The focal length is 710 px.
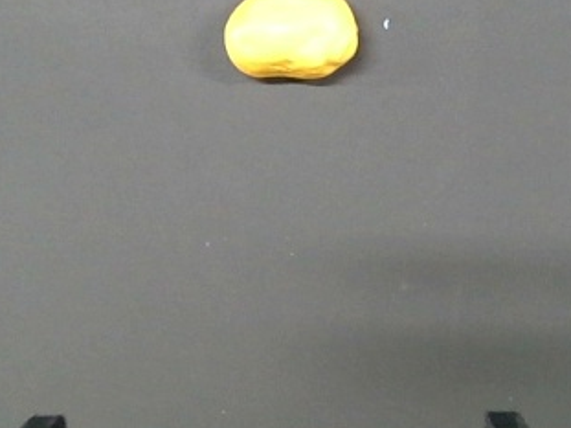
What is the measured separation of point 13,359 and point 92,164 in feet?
0.591

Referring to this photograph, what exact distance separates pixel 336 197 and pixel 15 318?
282 mm

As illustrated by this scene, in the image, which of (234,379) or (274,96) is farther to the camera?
(234,379)

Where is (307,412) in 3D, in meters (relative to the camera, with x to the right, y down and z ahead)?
(0.019, 0.163, 0.592)

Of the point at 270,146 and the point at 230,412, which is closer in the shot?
the point at 270,146

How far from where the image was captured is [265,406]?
59.4cm

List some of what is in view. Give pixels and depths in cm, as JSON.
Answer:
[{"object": "potato", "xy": [291, 35], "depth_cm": 48.3}]

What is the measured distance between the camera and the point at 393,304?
1.857 ft

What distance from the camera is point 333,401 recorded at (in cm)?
58.8

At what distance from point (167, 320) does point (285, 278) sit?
0.102m

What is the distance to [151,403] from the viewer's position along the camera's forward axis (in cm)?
60.2

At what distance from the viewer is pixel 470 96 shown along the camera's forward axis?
526 mm

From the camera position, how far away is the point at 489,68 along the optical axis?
1.709 ft

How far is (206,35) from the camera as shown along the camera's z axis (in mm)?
534

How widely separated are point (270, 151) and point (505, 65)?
0.618 feet

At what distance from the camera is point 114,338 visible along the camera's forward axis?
1.943 feet

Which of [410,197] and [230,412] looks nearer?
[410,197]

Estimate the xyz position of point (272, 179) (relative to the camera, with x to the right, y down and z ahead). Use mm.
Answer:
(-9, -27, 553)
